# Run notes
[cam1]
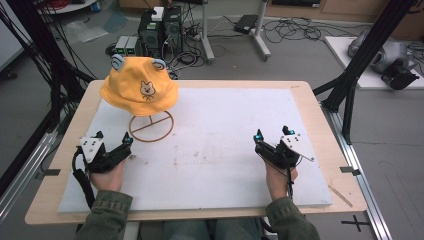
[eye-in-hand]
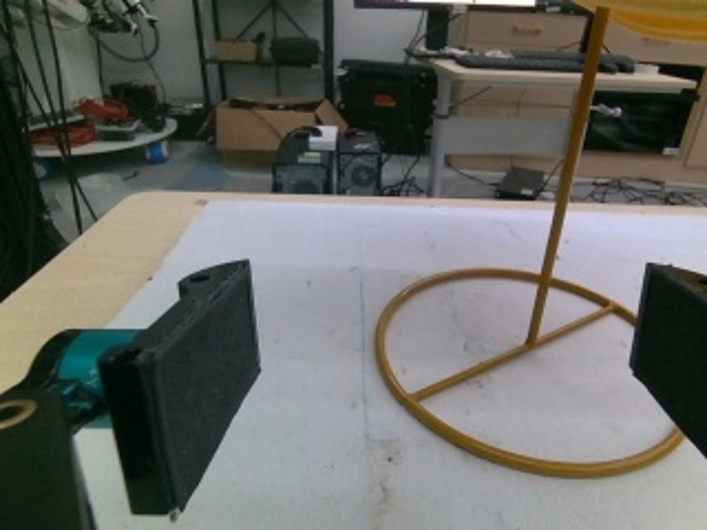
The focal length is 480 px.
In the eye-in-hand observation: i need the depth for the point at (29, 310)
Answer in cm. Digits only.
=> 31.5
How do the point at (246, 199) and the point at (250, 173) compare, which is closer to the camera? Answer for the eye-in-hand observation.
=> point at (246, 199)
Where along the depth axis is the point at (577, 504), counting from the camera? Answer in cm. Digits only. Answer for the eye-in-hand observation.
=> 17.2
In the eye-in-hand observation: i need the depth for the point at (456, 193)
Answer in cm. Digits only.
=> 235.7
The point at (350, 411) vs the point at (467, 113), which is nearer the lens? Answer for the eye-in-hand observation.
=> point at (350, 411)
